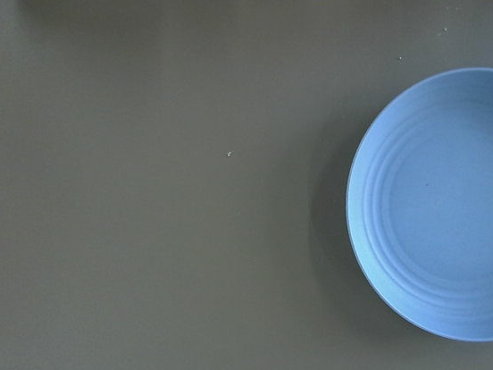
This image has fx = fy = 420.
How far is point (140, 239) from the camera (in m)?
0.35
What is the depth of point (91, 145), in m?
0.35
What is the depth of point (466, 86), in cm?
34.9
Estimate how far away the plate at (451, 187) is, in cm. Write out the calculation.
Actual size ≈ 21.9 cm
Edge pixels: (451, 71), (451, 337)
Apparent size = 337 - 71 = 266 px
Depth = focal length * actual size / apparent size = 420 * 21.9 / 266 = 34.6 cm
